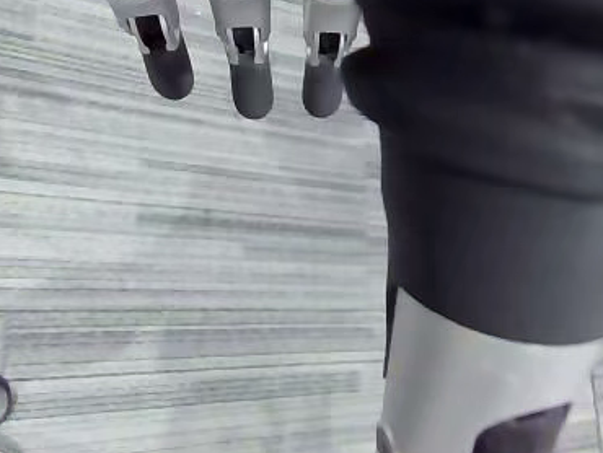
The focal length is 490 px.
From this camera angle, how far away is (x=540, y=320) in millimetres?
68

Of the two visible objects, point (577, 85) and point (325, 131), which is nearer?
point (577, 85)

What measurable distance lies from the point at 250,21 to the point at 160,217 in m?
0.524

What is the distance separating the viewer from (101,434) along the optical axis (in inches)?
23.30

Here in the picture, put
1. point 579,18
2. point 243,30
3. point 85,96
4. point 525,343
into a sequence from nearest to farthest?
point 579,18, point 525,343, point 243,30, point 85,96

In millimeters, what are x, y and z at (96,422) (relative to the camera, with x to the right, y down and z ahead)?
(-224, 214, 592)

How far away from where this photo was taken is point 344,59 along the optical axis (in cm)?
7.0

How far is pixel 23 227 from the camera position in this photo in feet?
1.903

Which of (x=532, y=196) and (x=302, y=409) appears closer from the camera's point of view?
(x=532, y=196)

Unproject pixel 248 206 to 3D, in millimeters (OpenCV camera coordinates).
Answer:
(-71, -29, 682)

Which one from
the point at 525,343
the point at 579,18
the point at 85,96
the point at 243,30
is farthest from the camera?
the point at 85,96

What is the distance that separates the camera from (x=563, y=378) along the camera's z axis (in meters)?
0.075

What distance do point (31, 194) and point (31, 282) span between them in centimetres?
9.8

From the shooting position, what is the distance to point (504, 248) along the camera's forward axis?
6.4 cm

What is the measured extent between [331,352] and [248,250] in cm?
18.7

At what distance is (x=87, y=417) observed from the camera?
0.587 m

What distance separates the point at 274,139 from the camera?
70.8 centimetres

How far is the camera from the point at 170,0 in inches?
5.18

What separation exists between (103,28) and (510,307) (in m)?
0.683

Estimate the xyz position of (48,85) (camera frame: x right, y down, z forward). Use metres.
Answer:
(-0.301, -0.170, 0.601)

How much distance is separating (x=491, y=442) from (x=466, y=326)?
2.3cm

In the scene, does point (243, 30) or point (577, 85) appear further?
point (243, 30)

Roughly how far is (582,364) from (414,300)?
0.089 feet
